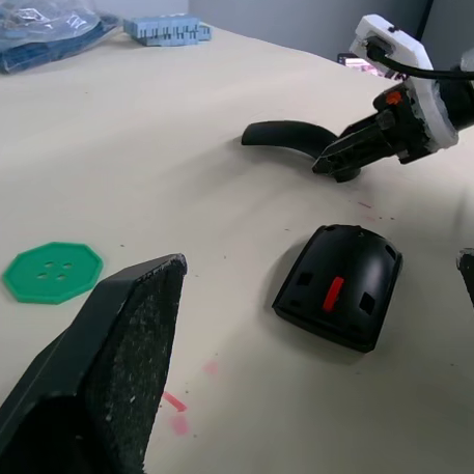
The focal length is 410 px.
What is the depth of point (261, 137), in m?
0.391
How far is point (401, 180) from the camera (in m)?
0.400
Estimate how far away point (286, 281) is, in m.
0.243
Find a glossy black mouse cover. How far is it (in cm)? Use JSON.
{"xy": [336, 293], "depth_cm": 22.4}
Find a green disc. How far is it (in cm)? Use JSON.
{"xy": [52, 272], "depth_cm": 22.2}
